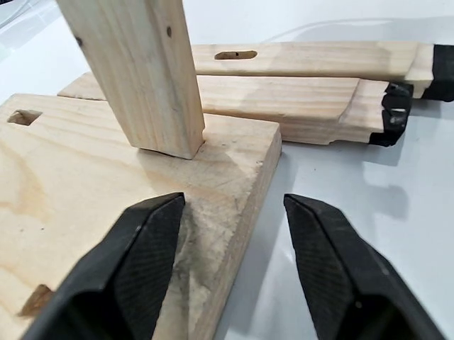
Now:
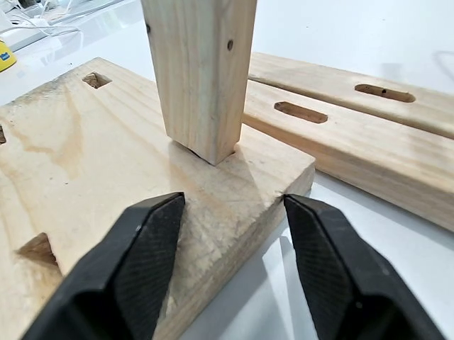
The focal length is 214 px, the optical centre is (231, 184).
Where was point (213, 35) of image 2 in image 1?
moved
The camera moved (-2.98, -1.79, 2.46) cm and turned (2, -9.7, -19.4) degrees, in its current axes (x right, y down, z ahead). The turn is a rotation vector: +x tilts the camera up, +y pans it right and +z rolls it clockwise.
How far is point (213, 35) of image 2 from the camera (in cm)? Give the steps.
Same point in image 1: it moved, so can't triangulate
Depth ≈ 7.3 cm
